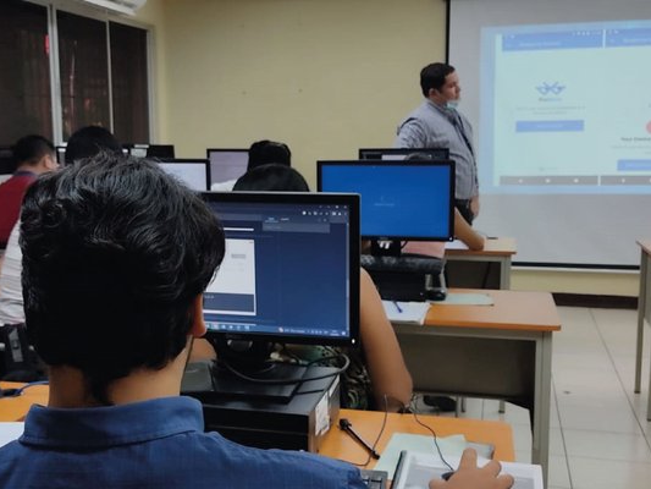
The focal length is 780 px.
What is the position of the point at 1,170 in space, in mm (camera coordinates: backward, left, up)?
(-5169, 2207, 505)

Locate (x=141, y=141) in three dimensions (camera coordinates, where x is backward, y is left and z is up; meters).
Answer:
(-6.86, 1.65, 0.92)

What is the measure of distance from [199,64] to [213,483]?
6437 millimetres

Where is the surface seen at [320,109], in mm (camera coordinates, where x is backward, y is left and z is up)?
(-6631, 44, 1145)

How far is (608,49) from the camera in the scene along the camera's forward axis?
596 cm

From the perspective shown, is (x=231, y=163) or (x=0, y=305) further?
(x=231, y=163)

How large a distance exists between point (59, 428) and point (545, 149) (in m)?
5.77

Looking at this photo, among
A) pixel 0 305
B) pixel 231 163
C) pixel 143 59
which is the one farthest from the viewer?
pixel 143 59

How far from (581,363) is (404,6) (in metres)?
3.18

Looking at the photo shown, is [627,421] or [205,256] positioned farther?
[627,421]

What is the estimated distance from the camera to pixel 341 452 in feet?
5.37

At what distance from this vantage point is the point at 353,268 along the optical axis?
1.74 metres

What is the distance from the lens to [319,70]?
21.6 ft

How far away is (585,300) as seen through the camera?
20.4 ft

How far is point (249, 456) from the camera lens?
2.68ft

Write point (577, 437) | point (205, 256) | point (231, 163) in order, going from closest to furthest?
point (205, 256) < point (577, 437) < point (231, 163)

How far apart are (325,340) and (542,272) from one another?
4778mm

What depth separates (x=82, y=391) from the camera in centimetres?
81

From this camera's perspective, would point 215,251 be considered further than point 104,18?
No

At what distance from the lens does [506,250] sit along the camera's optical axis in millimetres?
4064

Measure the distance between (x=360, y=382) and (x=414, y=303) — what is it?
74 cm

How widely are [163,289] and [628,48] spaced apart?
5.86 meters

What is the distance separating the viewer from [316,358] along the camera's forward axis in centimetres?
206
